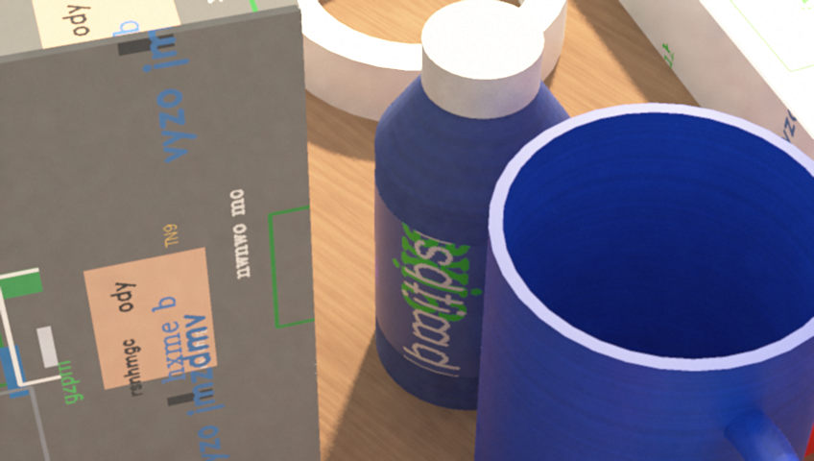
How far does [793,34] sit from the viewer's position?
1.830ft

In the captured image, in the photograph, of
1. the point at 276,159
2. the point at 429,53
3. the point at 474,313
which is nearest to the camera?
the point at 276,159

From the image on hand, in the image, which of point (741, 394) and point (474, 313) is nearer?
point (741, 394)

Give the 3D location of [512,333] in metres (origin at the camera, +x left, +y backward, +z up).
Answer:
(-0.023, -0.391, -0.023)

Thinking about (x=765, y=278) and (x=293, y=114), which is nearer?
(x=293, y=114)

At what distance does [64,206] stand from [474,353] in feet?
0.652

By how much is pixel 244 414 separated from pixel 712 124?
136 millimetres

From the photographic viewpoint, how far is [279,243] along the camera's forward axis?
32.7 cm

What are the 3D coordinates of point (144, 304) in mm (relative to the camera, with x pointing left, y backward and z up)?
(48, -328, -14)

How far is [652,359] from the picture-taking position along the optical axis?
1.210ft

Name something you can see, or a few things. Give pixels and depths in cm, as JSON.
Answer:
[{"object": "bottle", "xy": [450, 190], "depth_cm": 44.5}]

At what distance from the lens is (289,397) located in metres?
0.360

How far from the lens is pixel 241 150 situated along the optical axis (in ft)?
1.009

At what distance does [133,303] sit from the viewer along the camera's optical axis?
1.074 ft

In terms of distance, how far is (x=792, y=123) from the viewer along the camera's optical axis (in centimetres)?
53.5

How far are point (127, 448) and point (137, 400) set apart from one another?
0.015 m

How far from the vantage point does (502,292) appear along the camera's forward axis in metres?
0.389
